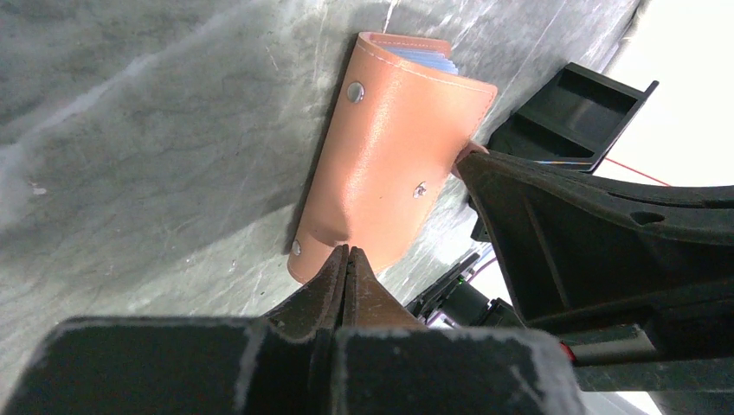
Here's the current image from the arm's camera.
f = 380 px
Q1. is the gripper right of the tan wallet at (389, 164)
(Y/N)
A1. N

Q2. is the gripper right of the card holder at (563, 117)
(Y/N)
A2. N

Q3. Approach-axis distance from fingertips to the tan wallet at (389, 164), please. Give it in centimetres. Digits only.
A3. 2

